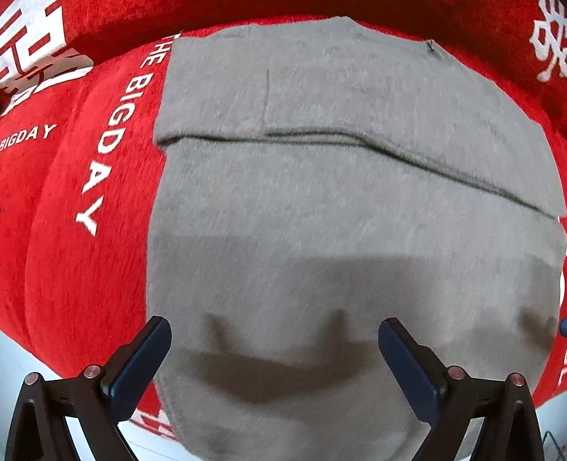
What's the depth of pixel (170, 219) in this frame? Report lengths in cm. 15.0 centimeters
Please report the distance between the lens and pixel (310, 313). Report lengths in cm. 13.4 centimeters
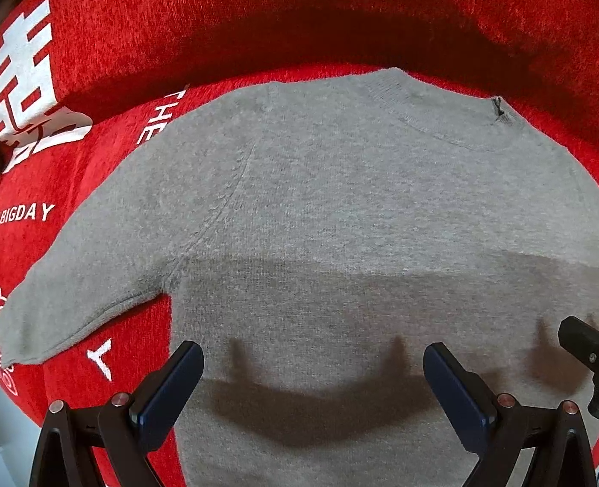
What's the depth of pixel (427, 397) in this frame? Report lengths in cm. 11.1 centimeters
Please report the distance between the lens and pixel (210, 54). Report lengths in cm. 17.6 centimeters
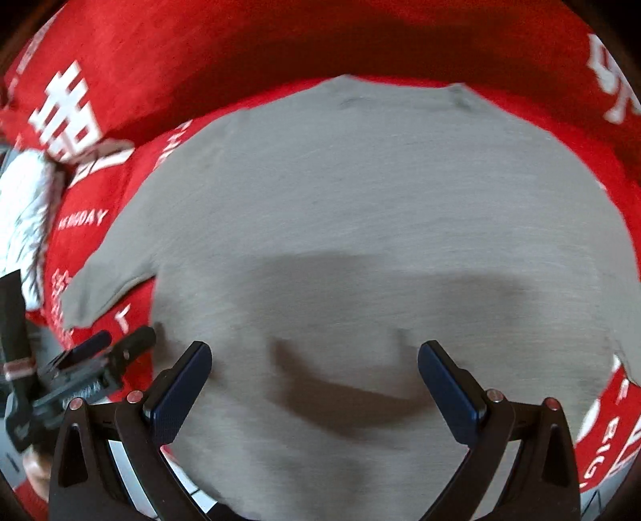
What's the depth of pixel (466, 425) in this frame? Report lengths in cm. 6.0 centimeters
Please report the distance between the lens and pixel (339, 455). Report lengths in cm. 12.3 centimeters
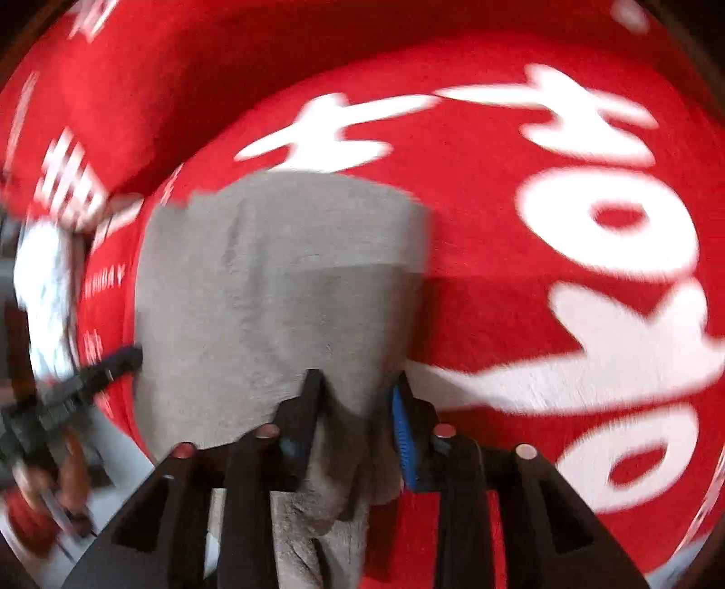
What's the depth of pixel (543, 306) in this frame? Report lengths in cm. 11.2 centimeters
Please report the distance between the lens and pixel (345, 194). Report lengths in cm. 14.0 centimeters
